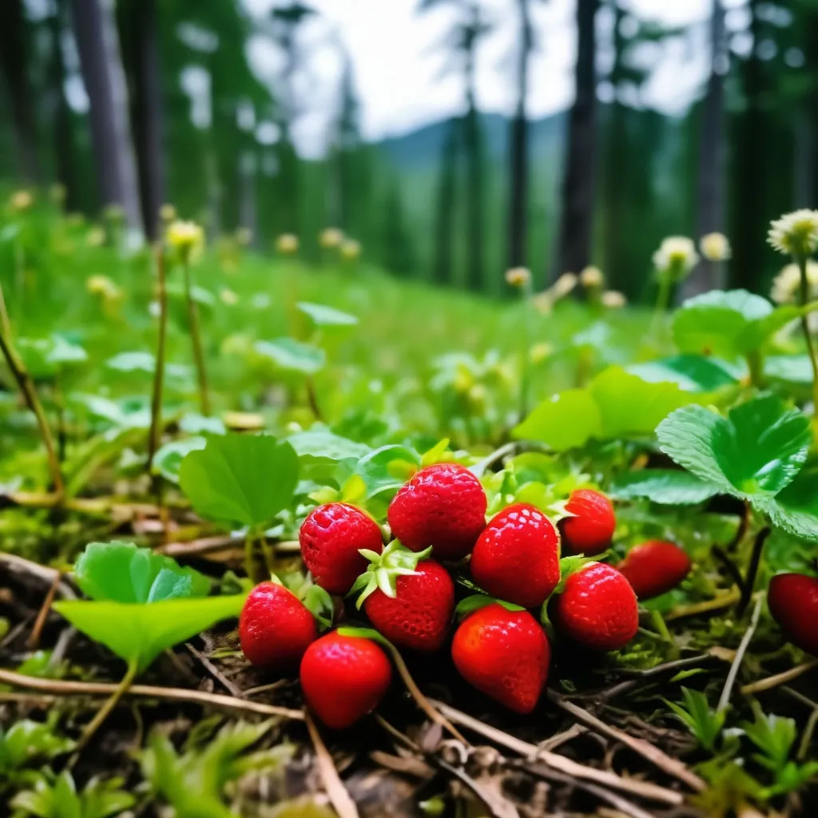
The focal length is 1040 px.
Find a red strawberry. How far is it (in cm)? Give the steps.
Location: (518, 556)
Opposite edges: (515, 604), (520, 503)
Size in the image = √((520 − 515)² + (604 − 503)²) = 101 px
Real size ≈ 1.9 cm
Distance = focal length × real size / size in the image = 1040 × 1.9 / 101 = 19.6 cm
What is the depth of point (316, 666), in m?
0.19
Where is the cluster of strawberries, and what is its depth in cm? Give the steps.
Location: (430, 590)
Opposite edges: (240, 623), (684, 557)
Size in the image = √((684 − 240)² + (623 − 557)²) = 449 px
Real size ≈ 8.8 cm
Distance = focal length × real size / size in the image = 1040 × 8.8 / 449 = 20.4 cm
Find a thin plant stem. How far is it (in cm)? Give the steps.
Location: (159, 362)
Opposite edges: (148, 474), (160, 245)
Size in the image = √((160 − 148)² + (474 − 245)²) = 229 px
Real size ≈ 6.5 cm
Distance = focal length × real size / size in the image = 1040 × 6.5 / 229 = 29.5 cm
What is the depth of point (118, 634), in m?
0.20
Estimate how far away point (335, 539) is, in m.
0.20
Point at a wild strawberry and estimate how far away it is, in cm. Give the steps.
Location: (503, 655)
Opposite edges: (471, 613), (537, 702)
Size in the image = √((537 − 471)² + (702 − 613)²) = 111 px
Real size ≈ 2.1 cm
Distance = focal length × real size / size in the image = 1040 × 2.1 / 111 = 19.7 cm
